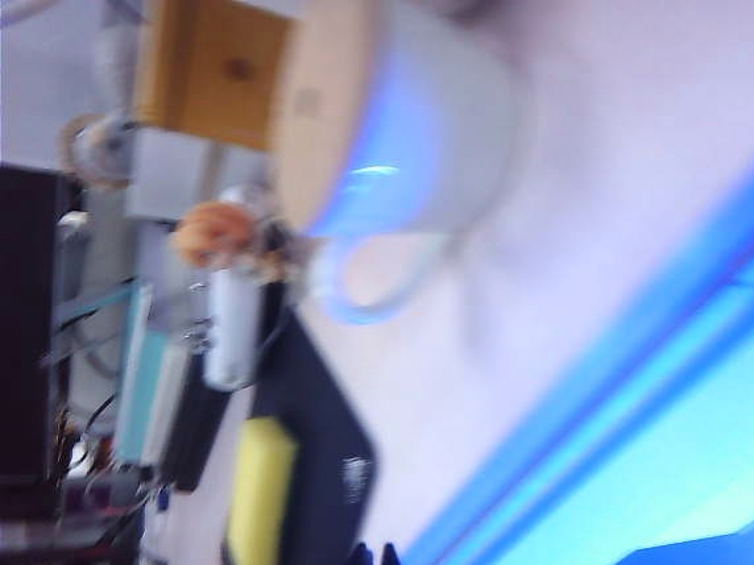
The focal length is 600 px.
If a robot used the sponge's position as its estimate of where the mug is, which way would that estimate be off in the image, left or right? Answer: left
If someone pokes the left side of the mug from the camera's perspective, does it slide closer or farther with respect to the sponge? Answer: farther
Moving straight at a fixed speed, which of the sponge or the wooden lid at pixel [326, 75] would take the camera more seconds to touch? Answer: the sponge
With only the camera's flash as light, would the sponge receive less flash light than the mug? Answer: yes
